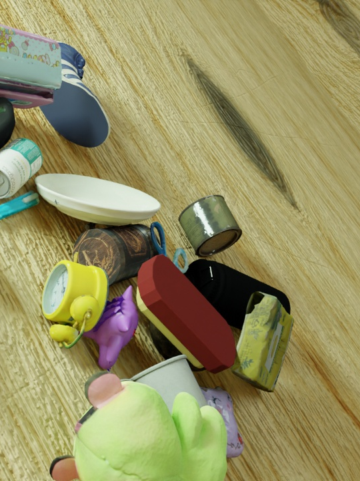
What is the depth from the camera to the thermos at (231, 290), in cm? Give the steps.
Opposite edges: (189, 265), (290, 312)
Physical size parallel to the image plane ≈ 17.9 cm
Size in the image = √((290 - 189)² + (312 - 265)²) = 111 px
Focal length ≈ 610 px
Distance = focal length × physical size / size in the image = 610 × 17.9 / 111 = 98.4 cm
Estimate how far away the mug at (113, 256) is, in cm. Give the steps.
Opposite edges: (73, 258), (165, 249)
Physical size parallel to the image plane ≈ 13.1 cm
Size in the image = √((165 - 73)² + (258 - 249)²) = 92 px
Distance = focal length × physical size / size in the image = 610 × 13.1 / 92 = 86.9 cm
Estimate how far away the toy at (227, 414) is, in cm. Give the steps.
Opposite edges: (213, 388), (240, 455)
Physical size parallel to the image plane ≈ 9.7 cm
Size in the image = √((240 - 213)² + (455 - 388)²) = 72 px
Distance = focal length × physical size / size in the image = 610 × 9.7 / 72 = 82.2 cm
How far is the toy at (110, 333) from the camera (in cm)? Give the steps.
Opposite edges: (132, 286), (102, 369)
Physical size parallel to the image plane ≈ 10.9 cm
Size in the image = √((132 - 102)² + (369 - 286)²) = 88 px
Distance = focal length × physical size / size in the image = 610 × 10.9 / 88 = 75.6 cm
